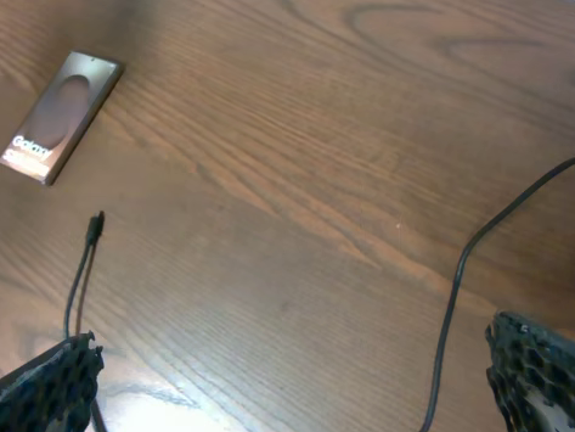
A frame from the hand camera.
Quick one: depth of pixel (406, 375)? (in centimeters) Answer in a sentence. Pixel (406, 375) appears at a camera distance of 32.3 cm.
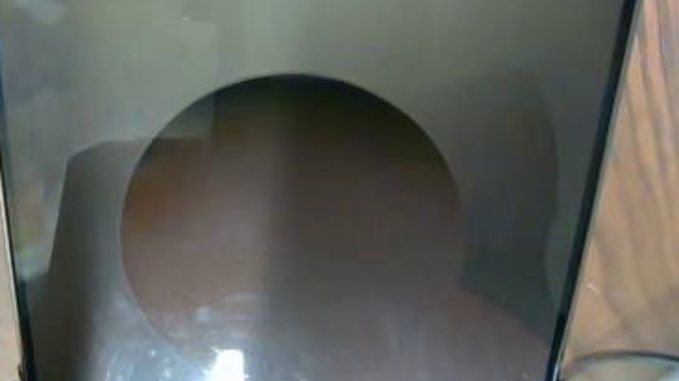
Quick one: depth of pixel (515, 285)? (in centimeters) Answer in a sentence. Pixel (515, 285) appears at a camera distance of 8.3 cm.
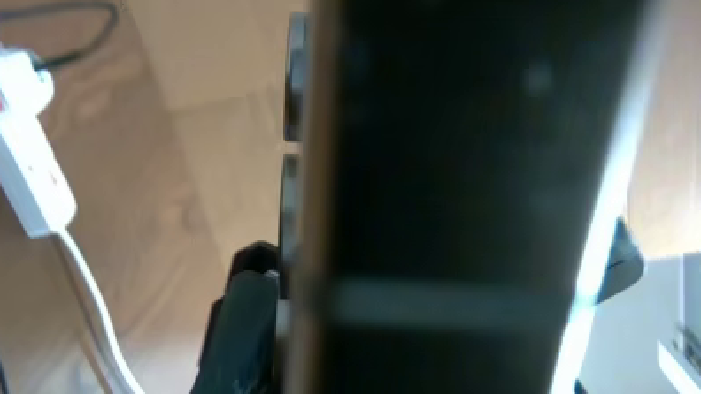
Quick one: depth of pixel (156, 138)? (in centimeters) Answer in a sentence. Pixel (156, 138) appears at a camera distance of 81.8 cm.
